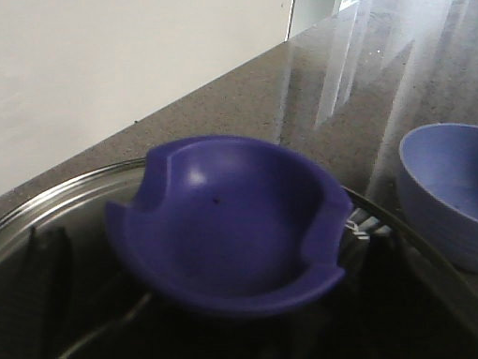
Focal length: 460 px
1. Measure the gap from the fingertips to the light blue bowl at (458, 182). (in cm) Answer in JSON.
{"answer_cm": 39.0}
